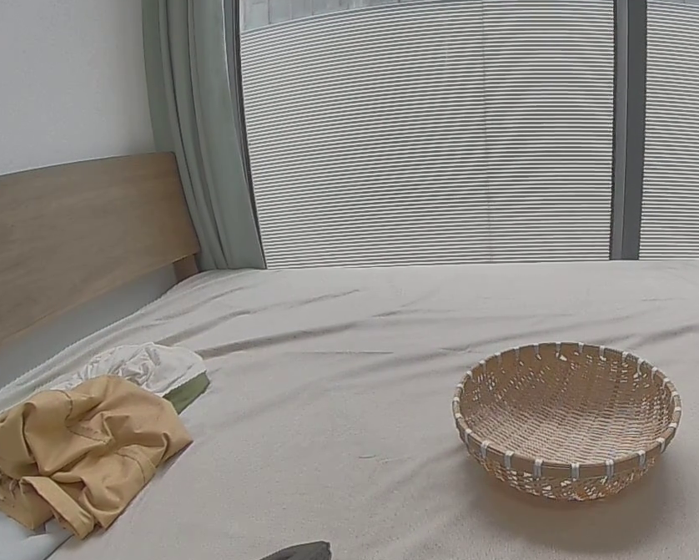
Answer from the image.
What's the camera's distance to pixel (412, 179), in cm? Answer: 157.3 centimeters
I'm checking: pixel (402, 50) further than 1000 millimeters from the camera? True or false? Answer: true
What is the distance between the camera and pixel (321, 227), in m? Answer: 1.728 meters
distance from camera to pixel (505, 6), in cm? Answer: 131.1 centimeters
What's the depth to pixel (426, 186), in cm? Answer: 156.0 centimeters
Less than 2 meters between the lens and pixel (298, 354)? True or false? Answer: true
